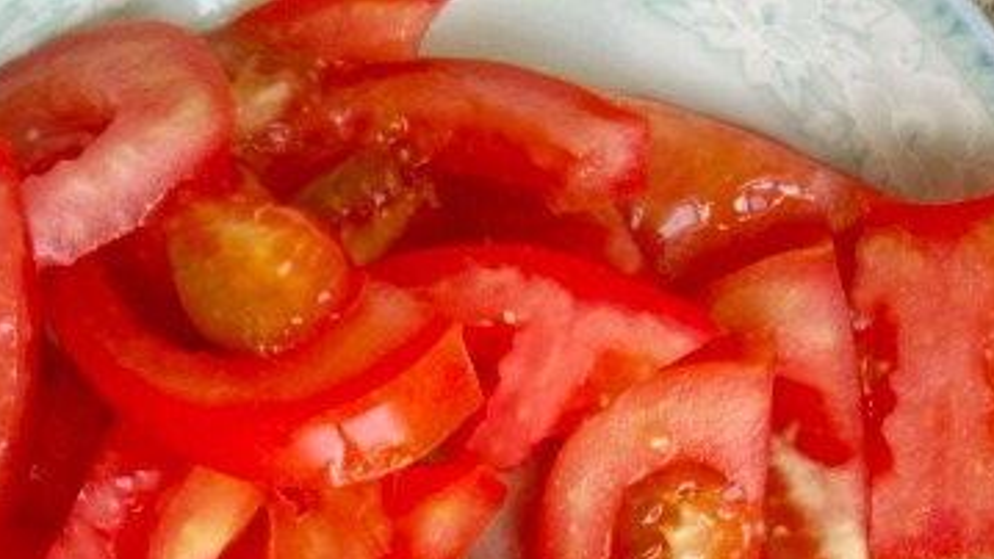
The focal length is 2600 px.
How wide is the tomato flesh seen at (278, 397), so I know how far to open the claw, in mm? 26 mm
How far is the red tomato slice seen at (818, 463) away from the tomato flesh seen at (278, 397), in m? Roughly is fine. 0.08 m
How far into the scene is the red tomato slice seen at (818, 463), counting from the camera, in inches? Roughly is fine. 13 in
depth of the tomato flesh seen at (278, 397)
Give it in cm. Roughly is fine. 30 cm
